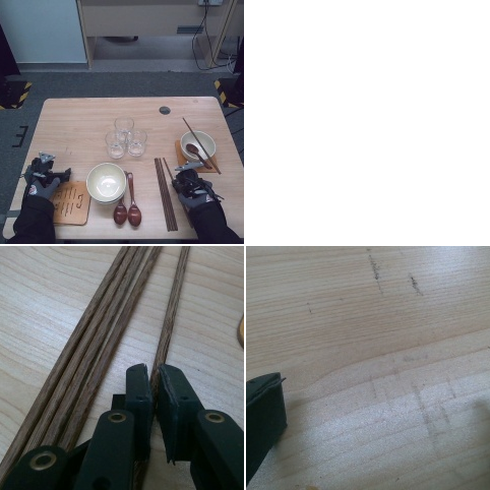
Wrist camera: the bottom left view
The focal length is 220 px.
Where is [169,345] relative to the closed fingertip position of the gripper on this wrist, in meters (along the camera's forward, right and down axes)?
(0.010, 0.012, -0.019)

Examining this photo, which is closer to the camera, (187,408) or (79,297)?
(187,408)

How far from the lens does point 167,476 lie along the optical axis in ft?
0.34

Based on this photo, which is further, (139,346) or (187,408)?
(139,346)

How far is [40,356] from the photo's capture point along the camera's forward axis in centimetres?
12.6

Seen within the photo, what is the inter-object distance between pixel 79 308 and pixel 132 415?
3.32 inches

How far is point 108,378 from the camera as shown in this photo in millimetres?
119

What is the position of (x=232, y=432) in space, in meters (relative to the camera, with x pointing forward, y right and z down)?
(0.060, 0.031, 0.018)

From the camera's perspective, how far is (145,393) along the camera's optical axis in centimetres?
7.7

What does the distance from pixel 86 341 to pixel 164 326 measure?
4.4cm

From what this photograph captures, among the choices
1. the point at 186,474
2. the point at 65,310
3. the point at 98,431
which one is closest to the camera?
the point at 98,431

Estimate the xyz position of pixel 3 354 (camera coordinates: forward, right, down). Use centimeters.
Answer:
(12.7, -6.7, -0.8)

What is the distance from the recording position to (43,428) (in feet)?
0.36

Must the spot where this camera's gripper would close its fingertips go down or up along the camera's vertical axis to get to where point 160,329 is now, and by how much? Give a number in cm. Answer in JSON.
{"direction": "up", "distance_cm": 2.8}

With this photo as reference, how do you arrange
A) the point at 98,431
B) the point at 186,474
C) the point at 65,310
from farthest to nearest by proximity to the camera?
the point at 65,310 > the point at 186,474 > the point at 98,431

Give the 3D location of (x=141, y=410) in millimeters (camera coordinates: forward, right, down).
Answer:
(74, 7, 14)

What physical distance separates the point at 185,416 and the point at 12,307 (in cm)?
12.0

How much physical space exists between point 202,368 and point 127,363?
40mm

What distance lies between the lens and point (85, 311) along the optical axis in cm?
12.7

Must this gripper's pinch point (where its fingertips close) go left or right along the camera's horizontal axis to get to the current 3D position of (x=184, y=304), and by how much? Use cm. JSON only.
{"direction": "right", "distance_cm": 2.3}

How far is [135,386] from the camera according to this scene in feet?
0.27

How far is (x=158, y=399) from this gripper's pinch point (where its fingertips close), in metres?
0.02

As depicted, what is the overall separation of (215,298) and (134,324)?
0.166 ft

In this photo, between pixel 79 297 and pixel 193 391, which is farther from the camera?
pixel 79 297

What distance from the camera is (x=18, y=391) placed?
4.75 inches

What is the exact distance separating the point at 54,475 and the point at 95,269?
0.12 meters

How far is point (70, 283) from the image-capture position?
13.7cm
